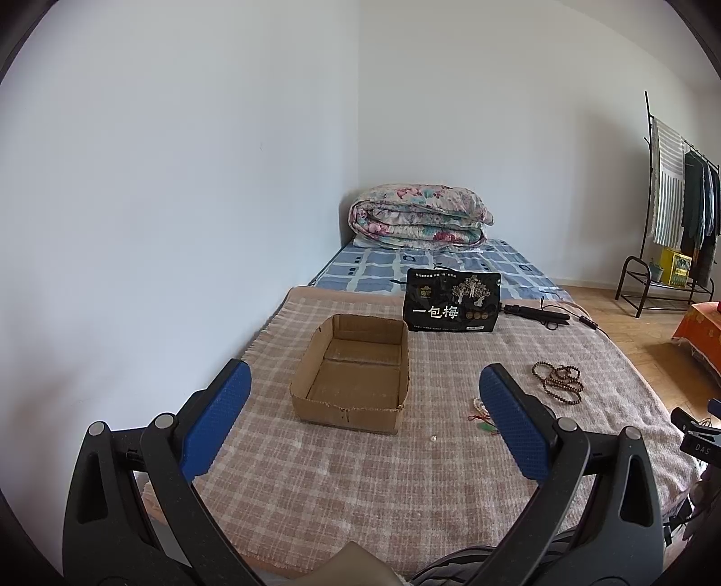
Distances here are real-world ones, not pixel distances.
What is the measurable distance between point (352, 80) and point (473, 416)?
179.6 centimetres

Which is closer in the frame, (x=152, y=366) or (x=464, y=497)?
(x=464, y=497)

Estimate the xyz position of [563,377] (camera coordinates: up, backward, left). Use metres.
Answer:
(-0.196, -0.444, -0.420)

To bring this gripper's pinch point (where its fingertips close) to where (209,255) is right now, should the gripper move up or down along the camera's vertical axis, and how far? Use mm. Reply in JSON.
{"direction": "up", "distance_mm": 87}

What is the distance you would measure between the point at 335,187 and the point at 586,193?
185.3 cm

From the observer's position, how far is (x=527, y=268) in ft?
3.86

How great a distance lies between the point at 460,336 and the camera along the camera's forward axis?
62.6cm

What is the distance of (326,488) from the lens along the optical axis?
0.29 m

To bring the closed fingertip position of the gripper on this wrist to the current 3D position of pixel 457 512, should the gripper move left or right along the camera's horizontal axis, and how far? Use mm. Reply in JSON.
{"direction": "right", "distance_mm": 118}

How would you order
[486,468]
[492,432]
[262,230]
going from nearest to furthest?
[486,468], [492,432], [262,230]

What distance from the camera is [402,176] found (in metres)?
1.73

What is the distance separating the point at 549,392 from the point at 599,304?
1720 millimetres

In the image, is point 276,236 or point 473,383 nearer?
point 473,383

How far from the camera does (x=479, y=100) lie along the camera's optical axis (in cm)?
145.1

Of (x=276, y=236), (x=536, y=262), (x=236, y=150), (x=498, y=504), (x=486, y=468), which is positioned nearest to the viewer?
(x=498, y=504)

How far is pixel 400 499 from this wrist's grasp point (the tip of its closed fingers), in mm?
281

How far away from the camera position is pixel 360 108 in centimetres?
159.7

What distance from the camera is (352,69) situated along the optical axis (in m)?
1.34

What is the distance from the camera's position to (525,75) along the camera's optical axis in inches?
51.17

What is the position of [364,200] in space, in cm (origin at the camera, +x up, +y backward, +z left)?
(41.1, -132.2, -1.3)

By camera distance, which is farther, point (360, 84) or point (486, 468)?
point (360, 84)

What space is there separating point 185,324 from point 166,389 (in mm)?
116

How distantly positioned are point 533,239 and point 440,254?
36.97 inches

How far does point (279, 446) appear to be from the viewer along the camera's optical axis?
0.35m

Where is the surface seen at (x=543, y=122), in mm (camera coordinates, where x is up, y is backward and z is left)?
(1149, -1408, -1290)

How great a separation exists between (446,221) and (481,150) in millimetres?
729

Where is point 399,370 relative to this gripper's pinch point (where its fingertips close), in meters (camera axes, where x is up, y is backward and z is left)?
(-0.130, -0.382, -0.071)
